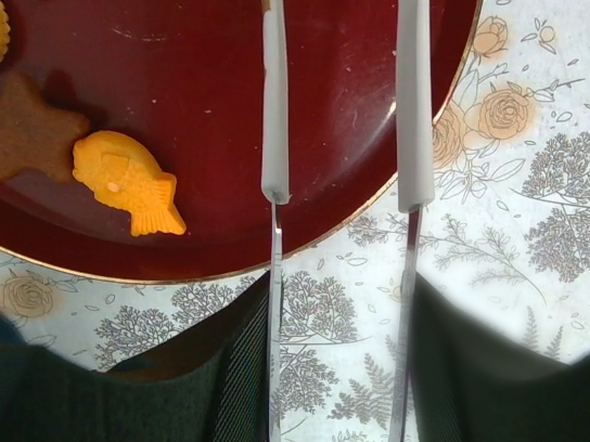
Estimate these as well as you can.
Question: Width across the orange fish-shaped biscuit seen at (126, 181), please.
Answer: Around 3.3 cm, I'd say.

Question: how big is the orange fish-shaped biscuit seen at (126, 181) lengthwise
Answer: It's 6.4 cm long.

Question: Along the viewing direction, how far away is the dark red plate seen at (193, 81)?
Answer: 22.6 cm, roughly.

